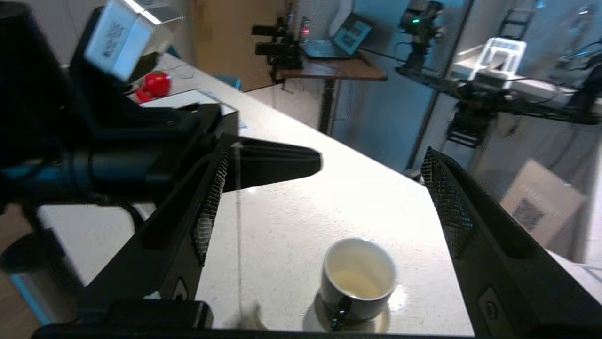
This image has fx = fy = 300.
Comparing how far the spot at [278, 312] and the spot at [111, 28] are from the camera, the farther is the spot at [278, 312].
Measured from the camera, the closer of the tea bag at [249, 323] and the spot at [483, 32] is the tea bag at [249, 323].
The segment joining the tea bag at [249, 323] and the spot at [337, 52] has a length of 154 centimeters.
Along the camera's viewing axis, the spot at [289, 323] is 40 centimeters out.
